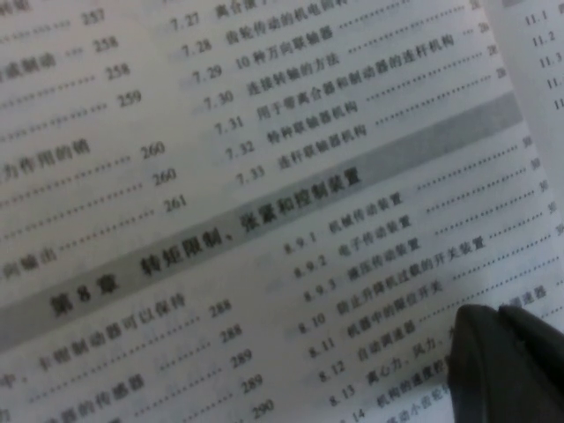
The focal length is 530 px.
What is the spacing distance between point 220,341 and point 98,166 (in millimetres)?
52

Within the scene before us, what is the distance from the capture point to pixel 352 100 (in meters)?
0.14

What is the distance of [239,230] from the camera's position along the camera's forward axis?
5.36 inches

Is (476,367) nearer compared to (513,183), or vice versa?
(476,367)

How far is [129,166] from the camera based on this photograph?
0.13m

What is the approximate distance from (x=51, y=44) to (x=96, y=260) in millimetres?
52

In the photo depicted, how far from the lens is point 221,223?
0.443 feet

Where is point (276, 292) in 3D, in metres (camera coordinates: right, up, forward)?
(-0.001, -0.019, 0.137)

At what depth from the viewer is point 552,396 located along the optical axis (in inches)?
3.08

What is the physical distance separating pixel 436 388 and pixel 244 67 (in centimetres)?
10.0

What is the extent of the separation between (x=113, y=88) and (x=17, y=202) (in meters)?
0.04

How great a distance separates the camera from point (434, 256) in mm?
148

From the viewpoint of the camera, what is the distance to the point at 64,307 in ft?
0.40

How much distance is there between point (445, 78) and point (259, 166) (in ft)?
0.20

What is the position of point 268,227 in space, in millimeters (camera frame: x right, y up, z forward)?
(-3, -2, 138)

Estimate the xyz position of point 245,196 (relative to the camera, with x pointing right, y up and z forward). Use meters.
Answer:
(-0.009, 0.006, 0.137)

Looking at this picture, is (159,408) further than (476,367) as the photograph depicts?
Yes

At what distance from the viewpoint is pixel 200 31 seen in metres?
0.14

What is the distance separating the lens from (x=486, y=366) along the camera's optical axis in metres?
0.09

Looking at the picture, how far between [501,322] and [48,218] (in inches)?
3.99
